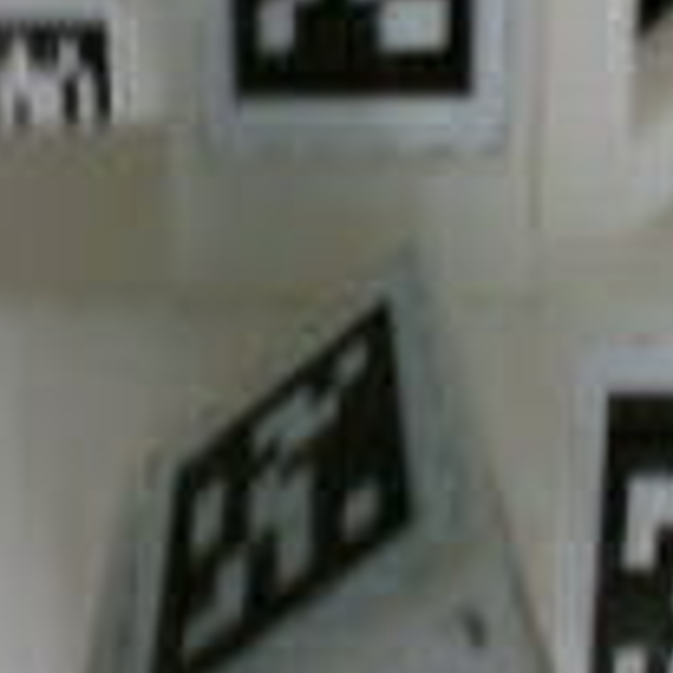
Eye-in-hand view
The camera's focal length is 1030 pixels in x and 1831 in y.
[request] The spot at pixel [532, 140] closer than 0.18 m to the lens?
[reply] yes
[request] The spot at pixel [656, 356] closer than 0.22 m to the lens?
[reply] yes
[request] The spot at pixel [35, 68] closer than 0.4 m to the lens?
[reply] yes
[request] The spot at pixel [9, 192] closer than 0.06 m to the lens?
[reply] no
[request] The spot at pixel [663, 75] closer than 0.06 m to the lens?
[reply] no
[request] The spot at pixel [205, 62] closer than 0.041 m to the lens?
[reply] no
